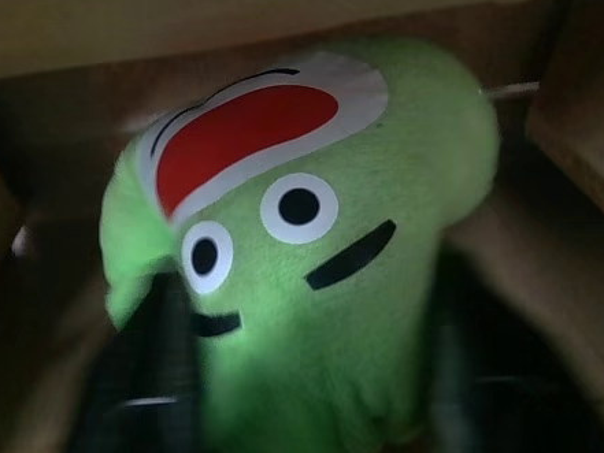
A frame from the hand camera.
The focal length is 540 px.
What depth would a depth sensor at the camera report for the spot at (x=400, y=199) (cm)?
8.4
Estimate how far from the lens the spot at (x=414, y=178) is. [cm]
9.0
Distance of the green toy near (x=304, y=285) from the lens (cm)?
8.1
